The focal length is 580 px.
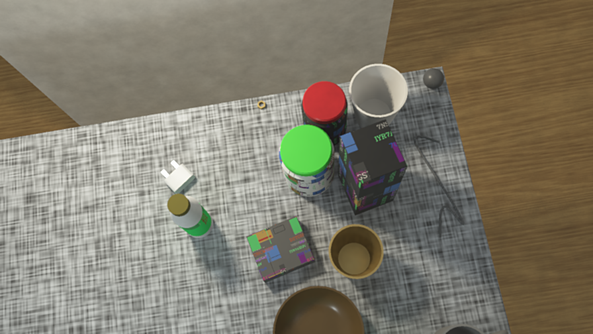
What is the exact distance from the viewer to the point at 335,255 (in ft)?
2.88

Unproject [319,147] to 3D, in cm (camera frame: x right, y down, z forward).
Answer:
(3.3, -2.8, 83.3)

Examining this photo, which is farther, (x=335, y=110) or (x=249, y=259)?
(x=249, y=259)

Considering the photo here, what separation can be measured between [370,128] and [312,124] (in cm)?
12.8

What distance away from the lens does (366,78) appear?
91.8 cm

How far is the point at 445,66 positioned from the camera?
1.97 metres

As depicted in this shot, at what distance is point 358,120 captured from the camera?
94.4 cm

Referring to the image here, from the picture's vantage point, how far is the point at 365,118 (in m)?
0.89

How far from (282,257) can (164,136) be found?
0.975ft

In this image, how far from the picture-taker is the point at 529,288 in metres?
1.74

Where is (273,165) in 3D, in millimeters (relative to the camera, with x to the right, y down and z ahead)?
(-38, -3, 958)

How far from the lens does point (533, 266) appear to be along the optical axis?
1757 mm

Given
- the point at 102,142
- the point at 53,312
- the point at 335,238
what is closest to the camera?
the point at 335,238

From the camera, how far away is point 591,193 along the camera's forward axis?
1813mm

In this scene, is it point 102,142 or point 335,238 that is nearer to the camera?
point 335,238

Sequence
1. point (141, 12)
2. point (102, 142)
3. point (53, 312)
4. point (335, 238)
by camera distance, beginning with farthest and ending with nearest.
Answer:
point (141, 12), point (102, 142), point (53, 312), point (335, 238)

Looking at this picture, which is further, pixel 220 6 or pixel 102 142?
pixel 220 6

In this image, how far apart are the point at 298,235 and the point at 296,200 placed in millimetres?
69

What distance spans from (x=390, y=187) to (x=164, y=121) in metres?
0.41

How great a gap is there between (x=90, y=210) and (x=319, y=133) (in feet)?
1.34

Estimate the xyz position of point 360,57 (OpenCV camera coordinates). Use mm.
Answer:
(178, -305, 1606)

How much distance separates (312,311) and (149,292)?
10.11 inches

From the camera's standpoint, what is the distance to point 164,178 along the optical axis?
96.2cm
